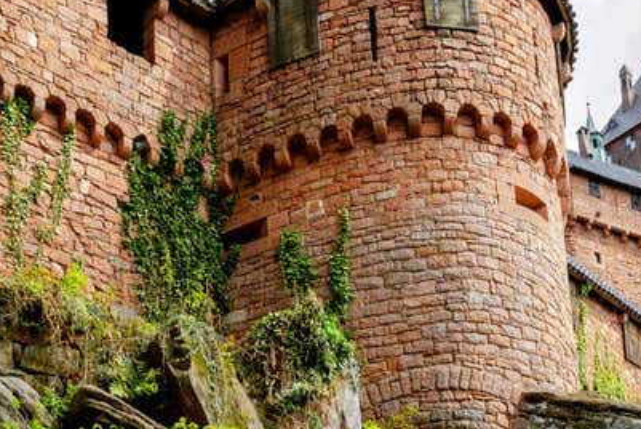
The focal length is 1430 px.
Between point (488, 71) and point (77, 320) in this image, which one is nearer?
point (77, 320)

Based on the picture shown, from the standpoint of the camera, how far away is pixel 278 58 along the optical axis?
801 inches

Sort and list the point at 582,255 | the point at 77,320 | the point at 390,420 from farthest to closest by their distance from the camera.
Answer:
the point at 582,255 → the point at 390,420 → the point at 77,320

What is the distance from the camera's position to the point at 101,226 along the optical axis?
18.6 meters

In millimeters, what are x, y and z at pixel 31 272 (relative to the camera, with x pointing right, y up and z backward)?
(-3233, -649, -16070)

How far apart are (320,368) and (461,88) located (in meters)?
4.90

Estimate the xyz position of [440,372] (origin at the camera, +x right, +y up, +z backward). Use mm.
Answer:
(1497, -1961, -17875)

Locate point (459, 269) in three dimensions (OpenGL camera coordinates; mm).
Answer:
(1797, -711, -18430)

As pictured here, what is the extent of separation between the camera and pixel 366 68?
64.5 feet

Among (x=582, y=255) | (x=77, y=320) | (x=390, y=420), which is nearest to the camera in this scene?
(x=77, y=320)

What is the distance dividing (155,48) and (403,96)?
3802mm

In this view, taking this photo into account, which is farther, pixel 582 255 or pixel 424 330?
pixel 582 255

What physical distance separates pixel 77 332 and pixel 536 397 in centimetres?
641

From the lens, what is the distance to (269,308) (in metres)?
19.3

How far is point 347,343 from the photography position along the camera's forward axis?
56.9 ft

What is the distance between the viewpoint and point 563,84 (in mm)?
22590

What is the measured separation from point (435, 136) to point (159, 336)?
6105mm

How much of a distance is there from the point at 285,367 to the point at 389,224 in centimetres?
325

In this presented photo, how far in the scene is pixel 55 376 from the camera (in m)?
14.1

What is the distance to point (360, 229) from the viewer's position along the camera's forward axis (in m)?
19.0

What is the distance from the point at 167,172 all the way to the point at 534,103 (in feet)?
17.3

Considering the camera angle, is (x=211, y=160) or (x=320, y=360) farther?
(x=211, y=160)

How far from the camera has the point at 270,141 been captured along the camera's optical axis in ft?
65.6
